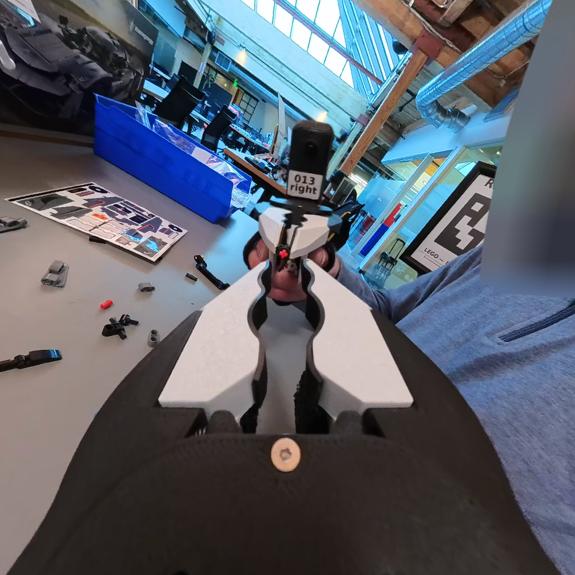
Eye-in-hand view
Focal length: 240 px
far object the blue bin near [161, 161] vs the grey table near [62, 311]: The blue bin.
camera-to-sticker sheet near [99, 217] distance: 0.32 meters.
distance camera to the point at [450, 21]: 2.90 meters.
